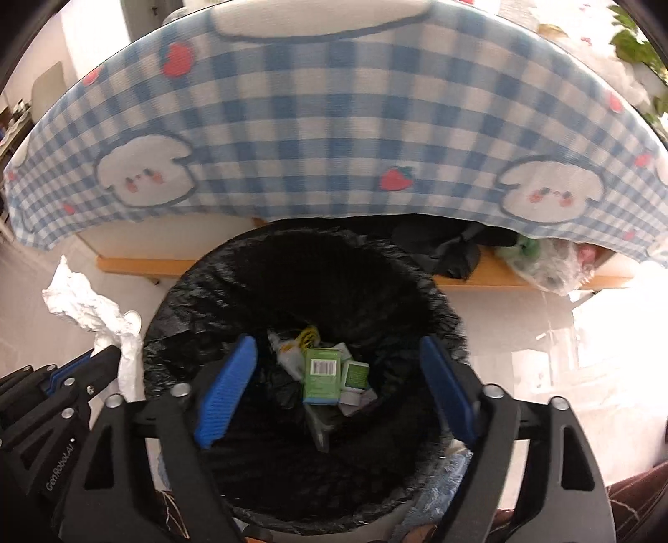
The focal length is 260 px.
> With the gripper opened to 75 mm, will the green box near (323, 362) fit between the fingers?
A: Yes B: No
A
